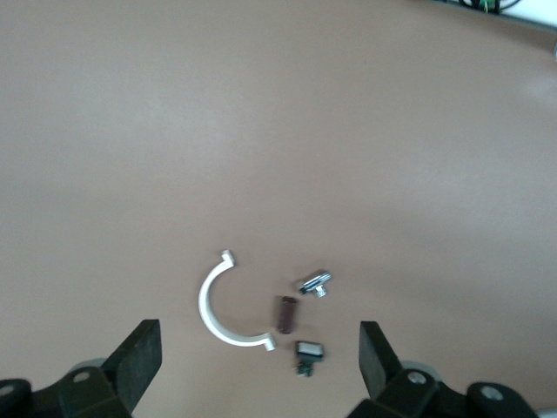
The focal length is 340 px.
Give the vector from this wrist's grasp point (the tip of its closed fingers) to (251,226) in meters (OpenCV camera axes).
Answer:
(-0.042, -0.037, 0.442)

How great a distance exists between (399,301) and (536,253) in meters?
0.259

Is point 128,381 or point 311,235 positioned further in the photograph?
point 311,235

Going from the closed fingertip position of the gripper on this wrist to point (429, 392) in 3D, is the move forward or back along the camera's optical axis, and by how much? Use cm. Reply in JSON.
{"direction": "back", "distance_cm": 6.6}

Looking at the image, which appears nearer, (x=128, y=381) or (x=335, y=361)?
(x=128, y=381)

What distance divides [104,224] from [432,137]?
0.605m

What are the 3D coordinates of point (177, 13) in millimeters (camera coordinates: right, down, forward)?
(-175, -334, 561)

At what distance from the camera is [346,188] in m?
0.594

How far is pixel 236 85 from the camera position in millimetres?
575

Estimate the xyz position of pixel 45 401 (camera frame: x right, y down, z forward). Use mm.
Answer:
(-71, 57, 101)

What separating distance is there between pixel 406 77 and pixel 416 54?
40 mm

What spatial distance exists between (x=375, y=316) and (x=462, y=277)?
0.569 ft

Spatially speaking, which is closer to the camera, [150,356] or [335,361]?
[150,356]

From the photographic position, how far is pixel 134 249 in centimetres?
61.7

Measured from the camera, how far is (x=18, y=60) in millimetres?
576

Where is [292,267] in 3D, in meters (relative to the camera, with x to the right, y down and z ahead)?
(0.021, 0.100, 0.615)

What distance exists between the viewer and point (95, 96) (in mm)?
581

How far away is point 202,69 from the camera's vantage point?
572 mm

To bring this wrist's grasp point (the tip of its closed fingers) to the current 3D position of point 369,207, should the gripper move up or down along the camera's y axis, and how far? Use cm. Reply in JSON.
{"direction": "up", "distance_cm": 7.1}

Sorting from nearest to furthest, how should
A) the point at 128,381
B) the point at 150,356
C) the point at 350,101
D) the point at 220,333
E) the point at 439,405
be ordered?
the point at 439,405
the point at 128,381
the point at 150,356
the point at 350,101
the point at 220,333

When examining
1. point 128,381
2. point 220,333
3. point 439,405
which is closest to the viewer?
point 439,405

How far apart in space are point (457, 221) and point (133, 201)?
581 mm

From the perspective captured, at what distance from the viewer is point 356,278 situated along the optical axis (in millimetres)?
615

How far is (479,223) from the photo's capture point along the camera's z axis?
59.8 centimetres

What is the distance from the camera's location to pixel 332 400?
64.9 cm

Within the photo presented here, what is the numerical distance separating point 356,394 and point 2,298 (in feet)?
2.295

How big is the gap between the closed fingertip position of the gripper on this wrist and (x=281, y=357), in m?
0.521
